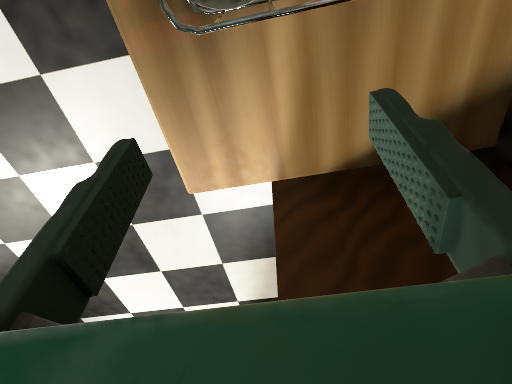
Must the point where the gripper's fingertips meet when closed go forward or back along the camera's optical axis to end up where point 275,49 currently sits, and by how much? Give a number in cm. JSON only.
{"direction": "forward", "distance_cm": 19.0}

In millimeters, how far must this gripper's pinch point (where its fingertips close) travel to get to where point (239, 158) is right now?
276

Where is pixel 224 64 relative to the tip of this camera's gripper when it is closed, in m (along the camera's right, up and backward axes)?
(-0.032, 0.115, -0.200)

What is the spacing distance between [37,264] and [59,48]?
0.851 meters

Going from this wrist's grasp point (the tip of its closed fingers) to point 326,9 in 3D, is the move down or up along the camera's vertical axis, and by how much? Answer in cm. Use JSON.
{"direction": "up", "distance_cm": 15.6}

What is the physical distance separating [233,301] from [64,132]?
3.069ft

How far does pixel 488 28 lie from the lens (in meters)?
0.320

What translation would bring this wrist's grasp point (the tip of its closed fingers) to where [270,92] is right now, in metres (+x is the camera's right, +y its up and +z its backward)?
(0.019, 0.090, -0.219)

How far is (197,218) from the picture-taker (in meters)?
1.080

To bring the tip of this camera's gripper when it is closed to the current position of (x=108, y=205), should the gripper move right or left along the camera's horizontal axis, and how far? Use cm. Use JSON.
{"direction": "left", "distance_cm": 5.2}

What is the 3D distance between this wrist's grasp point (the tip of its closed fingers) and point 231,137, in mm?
260

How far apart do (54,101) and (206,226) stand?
577 millimetres

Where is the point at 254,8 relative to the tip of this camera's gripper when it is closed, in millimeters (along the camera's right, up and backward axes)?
(1, 157, -166)

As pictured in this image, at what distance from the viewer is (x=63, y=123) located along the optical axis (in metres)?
0.863

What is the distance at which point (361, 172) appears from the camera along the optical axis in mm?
470

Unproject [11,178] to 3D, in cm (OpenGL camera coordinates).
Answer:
(-76.4, 4.2, -98.0)

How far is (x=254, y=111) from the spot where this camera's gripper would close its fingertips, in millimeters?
244

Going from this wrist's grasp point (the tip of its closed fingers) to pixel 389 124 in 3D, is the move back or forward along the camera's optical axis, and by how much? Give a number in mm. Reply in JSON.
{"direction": "back", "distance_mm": 33}

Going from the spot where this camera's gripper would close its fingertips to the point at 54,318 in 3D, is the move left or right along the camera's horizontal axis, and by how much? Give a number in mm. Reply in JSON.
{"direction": "left", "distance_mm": 55}

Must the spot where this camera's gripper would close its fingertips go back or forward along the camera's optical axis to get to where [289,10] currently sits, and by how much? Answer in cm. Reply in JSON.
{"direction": "forward", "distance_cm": 8.7}
